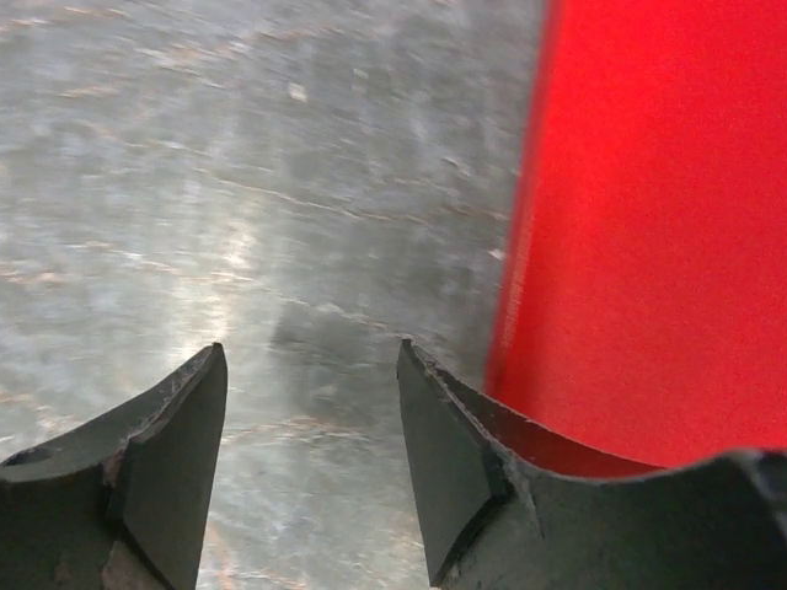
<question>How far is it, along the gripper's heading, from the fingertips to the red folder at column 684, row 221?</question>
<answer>approximately 31 mm</answer>
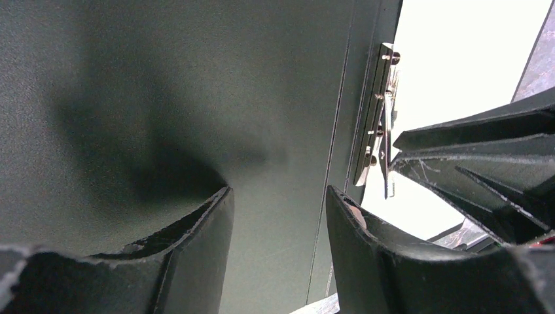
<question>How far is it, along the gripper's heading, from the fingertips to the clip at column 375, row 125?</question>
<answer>approximately 60 mm</answer>
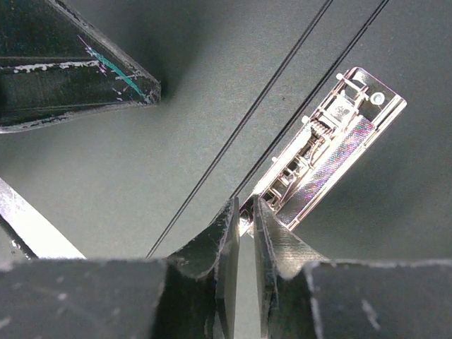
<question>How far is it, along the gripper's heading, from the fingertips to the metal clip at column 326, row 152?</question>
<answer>approximately 17 mm</answer>
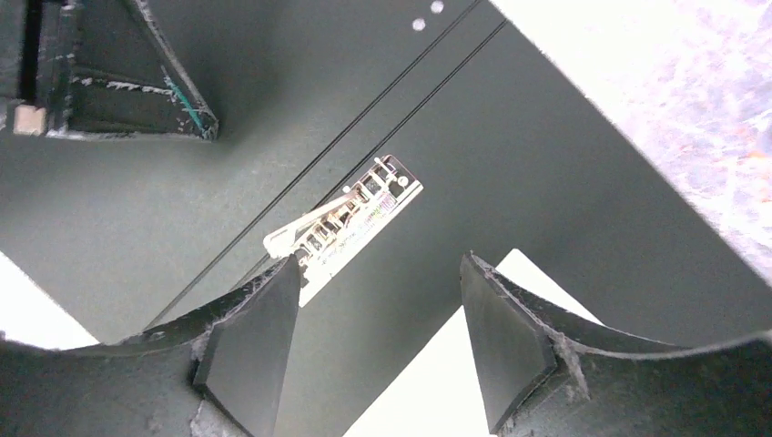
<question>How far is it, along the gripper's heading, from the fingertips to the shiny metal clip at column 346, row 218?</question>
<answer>approximately 63 mm</answer>
